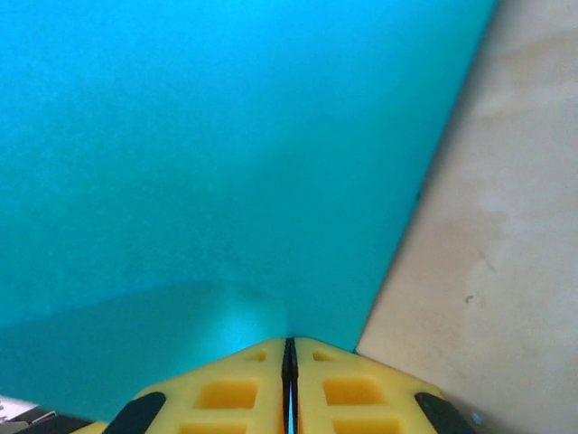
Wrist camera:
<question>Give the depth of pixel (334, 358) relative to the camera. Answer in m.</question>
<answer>0.077 m</answer>
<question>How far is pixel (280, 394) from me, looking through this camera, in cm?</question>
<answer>6.4 cm</answer>
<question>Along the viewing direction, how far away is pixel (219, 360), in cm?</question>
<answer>7.6 cm</answer>
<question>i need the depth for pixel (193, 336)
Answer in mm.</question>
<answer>87 mm</answer>
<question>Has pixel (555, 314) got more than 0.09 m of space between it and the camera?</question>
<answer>No</answer>
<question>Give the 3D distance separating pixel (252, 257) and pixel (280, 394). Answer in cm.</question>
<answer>2.8 cm</answer>
